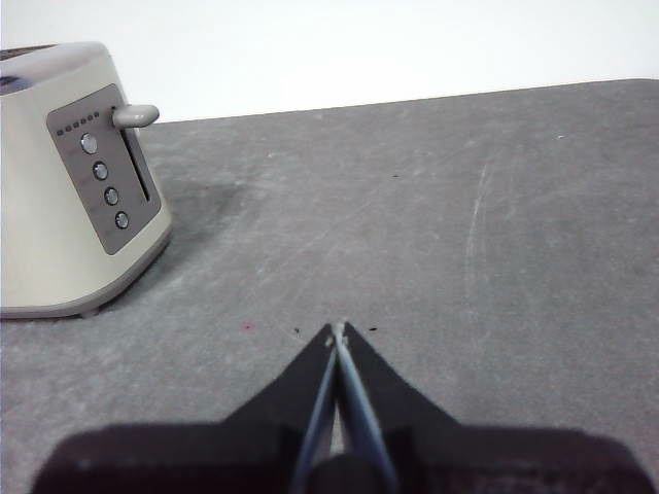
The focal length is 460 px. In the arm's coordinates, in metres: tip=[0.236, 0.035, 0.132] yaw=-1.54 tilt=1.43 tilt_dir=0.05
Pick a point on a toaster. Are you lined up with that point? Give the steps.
Toaster: pixel (62, 174)
Spot straight below the gripper: below the picture
Offset right in the picture: about -0.187 m
Offset up in the picture: about 0.203 m
Picture right, in the arm's axes = (cos(yaw), sin(yaw)) = (cos(-1.54), sin(-1.54)) = (0.031, -1.000)
Picture up, in the arm's axes = (-sin(yaw), cos(yaw)) = (1.000, 0.031)
Move = offset right * picture right + offset up * picture up = -0.187 * (0.031, -1.000) + 0.203 * (1.000, 0.031) = (0.197, 0.193) m
Target = tip + move = (0.236, 0.035) + (0.197, 0.193) = (0.433, 0.228) m
Length of the move = sqrt(0.197^2 + 0.193^2) = 0.276 m
Lined up (within 0.02 m)? 0.276 >= 0.02, so no
